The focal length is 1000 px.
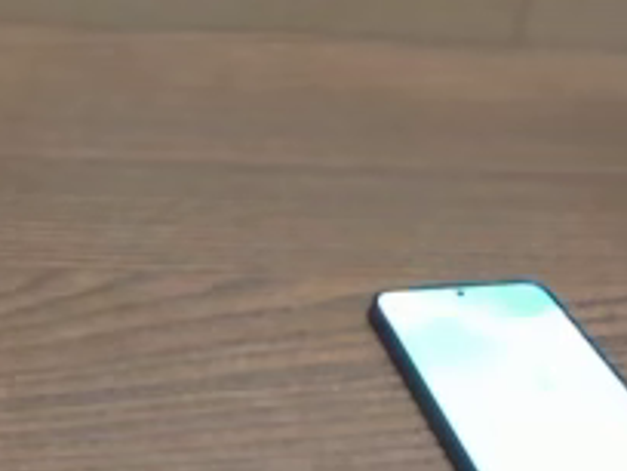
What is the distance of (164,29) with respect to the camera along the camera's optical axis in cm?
60.6

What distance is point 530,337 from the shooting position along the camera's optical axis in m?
0.398

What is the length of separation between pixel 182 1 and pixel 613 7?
0.907 ft

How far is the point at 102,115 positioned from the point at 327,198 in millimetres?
125

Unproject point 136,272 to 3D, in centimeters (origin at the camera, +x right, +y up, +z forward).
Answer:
(-7.2, -1.5, 40.0)

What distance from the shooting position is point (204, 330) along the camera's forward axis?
0.377 metres

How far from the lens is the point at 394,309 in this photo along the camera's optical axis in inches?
15.65

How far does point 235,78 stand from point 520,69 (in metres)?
0.184

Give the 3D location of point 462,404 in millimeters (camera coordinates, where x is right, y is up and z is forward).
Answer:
(48, -57, 362)

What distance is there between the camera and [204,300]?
393mm

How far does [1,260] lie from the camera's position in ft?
1.274

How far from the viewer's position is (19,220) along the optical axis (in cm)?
41.3

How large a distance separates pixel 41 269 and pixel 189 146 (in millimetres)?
125

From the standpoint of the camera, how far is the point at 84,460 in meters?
0.314

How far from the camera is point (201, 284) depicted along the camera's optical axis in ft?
1.312

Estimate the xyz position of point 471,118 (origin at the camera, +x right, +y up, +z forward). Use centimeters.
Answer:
(8.3, 6.5, 56.9)
